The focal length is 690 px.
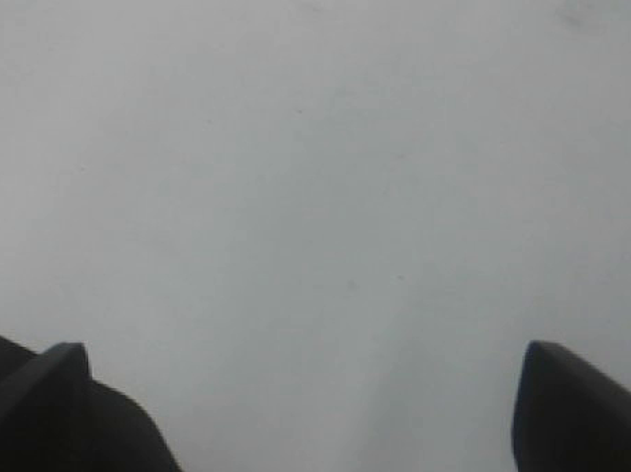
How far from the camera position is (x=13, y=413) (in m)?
0.091

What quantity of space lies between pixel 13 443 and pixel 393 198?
0.276 meters

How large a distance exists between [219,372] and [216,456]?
0.038m

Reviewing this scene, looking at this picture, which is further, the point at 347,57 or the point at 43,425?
the point at 347,57

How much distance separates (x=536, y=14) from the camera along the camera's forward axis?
0.375 meters

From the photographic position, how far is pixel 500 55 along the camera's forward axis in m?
0.369

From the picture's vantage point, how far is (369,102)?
363 mm

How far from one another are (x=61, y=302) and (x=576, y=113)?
0.280 meters

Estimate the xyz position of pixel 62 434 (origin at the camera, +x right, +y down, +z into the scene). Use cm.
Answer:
(-3.9, 3.1, 10.8)

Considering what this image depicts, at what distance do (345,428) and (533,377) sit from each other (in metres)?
0.222

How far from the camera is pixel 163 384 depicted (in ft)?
1.091

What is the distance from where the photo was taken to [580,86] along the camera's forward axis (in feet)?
1.196

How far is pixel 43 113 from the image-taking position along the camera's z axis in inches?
14.30

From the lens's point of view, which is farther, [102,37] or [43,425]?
[102,37]

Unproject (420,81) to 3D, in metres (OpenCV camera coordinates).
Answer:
(0.056, -0.082, 0.366)

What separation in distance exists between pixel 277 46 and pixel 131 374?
0.187 m

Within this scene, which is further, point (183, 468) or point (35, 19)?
point (35, 19)

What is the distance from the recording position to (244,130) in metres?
0.360

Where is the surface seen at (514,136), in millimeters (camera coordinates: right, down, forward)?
(103, -52, 358)

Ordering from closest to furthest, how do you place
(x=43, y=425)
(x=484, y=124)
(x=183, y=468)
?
(x=43, y=425)
(x=183, y=468)
(x=484, y=124)

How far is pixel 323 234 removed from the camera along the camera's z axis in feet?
1.139

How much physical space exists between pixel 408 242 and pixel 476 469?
11.0 centimetres

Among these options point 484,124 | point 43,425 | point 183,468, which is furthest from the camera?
point 484,124
